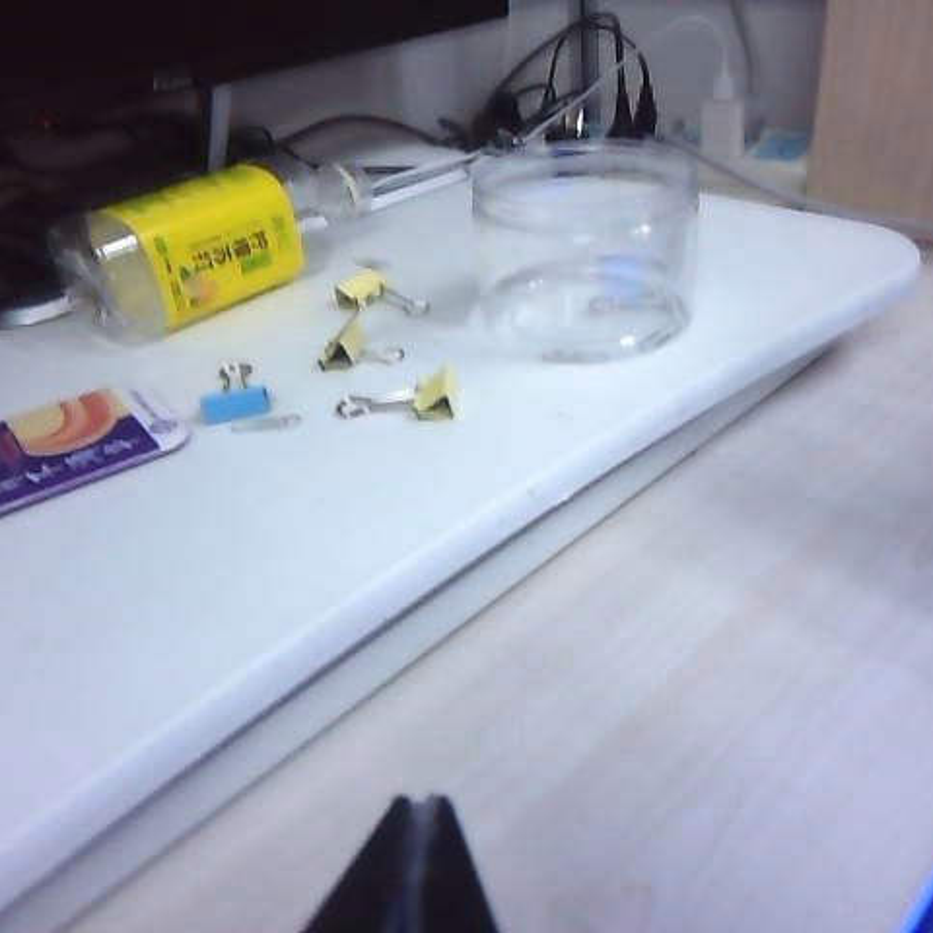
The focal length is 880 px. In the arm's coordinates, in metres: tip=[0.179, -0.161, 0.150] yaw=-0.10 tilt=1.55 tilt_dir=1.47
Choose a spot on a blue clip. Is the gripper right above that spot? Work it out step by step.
Blue clip: pixel (234, 403)
Going straight down, the gripper lands: below the picture
Error right in the picture ~ -0.116 m
Error up in the picture ~ 0.262 m
Picture right, in the arm's axes = (cos(yaw), sin(yaw)) = (cos(-0.10), sin(-0.10)) = (0.995, -0.100)
Picture up, in the arm's axes = (-sin(yaw), cos(yaw)) = (0.100, 0.995)
Move = error right * picture right + error up * picture up = -0.116 * (0.995, -0.100) + 0.262 * (0.100, 0.995) = (-0.089, 0.272) m
New position = tip + move = (0.179, -0.161) + (-0.089, 0.272) = (0.090, 0.111) m
Length of the move = sqrt((-0.089)**2 + 0.272**2) = 0.286 m
Lined up (within 0.02 m)? 0.286 >= 0.02, so no
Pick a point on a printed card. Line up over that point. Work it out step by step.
Printed card: pixel (18, 459)
Going straight down, the gripper lands: below the picture
Error right in the picture ~ -0.191 m
Error up in the picture ~ 0.231 m
Picture right, in the arm's axes = (cos(yaw), sin(yaw)) = (cos(-0.10), sin(-0.10)) = (0.995, -0.100)
Picture up, in the arm's axes = (-sin(yaw), cos(yaw)) = (0.100, 0.995)
Move = error right * picture right + error up * picture up = -0.191 * (0.995, -0.100) + 0.231 * (0.100, 0.995) = (-0.167, 0.249) m
New position = tip + move = (0.179, -0.161) + (-0.167, 0.249) = (0.012, 0.088) m
Length of the move = sqrt((-0.167)**2 + 0.249**2) = 0.300 m
Lined up to begin with (within 0.02 m)? 0.300 >= 0.02, so no
